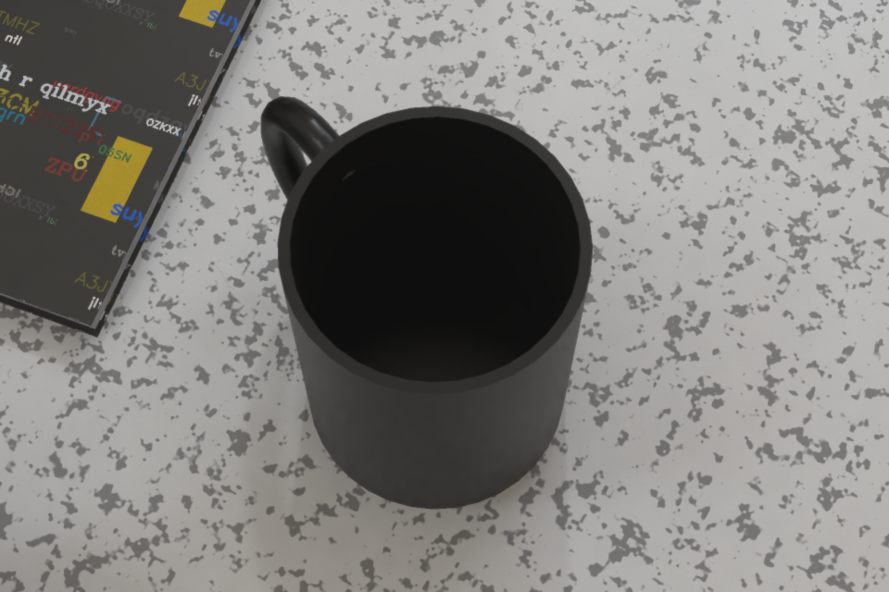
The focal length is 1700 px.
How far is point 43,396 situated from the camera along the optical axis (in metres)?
0.505

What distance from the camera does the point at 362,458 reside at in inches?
18.30

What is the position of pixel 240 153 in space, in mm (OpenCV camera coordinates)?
(-65, -45, 536)

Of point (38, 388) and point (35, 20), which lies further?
point (35, 20)

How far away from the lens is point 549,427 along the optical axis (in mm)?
477

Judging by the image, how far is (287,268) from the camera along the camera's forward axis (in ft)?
1.344

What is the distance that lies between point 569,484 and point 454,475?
4.8 cm

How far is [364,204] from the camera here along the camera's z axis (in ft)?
1.508

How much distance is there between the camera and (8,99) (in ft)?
1.742

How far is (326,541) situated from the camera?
489mm

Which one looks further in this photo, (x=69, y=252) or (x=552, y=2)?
(x=552, y=2)

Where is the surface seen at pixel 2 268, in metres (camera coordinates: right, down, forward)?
(-0.133, -0.008, 0.509)

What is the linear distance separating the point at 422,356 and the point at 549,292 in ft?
0.161

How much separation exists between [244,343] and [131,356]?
0.034 meters

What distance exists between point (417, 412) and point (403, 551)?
8.9 cm

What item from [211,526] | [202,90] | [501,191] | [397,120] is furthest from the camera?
[202,90]

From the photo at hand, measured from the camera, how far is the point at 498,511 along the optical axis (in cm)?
49.2

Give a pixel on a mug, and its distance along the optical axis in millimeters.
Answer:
(429, 294), 514 millimeters
